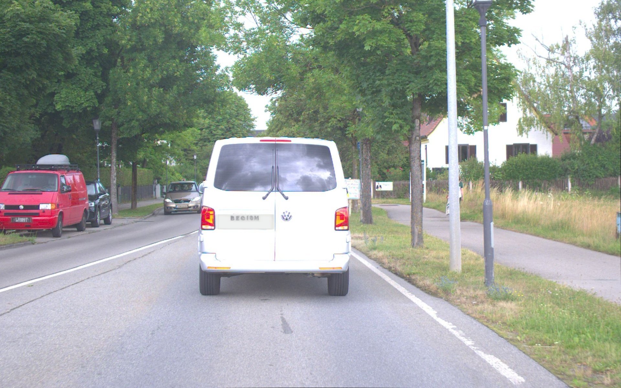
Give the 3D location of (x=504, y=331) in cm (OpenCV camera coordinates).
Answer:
(194, 139, 1100)

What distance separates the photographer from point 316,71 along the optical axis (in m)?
34.0

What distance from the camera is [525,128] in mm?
72637

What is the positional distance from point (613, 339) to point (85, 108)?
121ft

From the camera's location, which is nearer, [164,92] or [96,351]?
[96,351]

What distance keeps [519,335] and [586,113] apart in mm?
56586

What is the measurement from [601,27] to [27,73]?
44667 millimetres

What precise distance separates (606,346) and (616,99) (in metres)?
56.1

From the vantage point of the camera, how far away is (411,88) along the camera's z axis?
20.9 metres

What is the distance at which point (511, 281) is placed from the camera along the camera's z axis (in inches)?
611

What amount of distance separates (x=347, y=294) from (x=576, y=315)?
323 centimetres

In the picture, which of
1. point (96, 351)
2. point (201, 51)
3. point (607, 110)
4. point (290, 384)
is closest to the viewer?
point (290, 384)

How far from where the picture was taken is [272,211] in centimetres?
1279

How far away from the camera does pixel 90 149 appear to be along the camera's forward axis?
59577mm

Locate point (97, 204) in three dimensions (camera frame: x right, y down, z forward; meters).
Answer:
(-6.58, 0.44, 34.55)

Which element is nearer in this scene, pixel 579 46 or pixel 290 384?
pixel 290 384

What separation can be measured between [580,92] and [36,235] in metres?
43.2

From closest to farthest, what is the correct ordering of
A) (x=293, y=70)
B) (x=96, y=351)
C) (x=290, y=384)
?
1. (x=290, y=384)
2. (x=96, y=351)
3. (x=293, y=70)

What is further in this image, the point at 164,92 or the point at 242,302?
the point at 164,92

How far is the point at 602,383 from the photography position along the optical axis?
8.18m

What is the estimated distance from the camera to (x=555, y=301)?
12.9m

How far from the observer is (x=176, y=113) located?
4538 cm

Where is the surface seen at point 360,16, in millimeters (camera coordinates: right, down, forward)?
(1007, -3376, 21627)
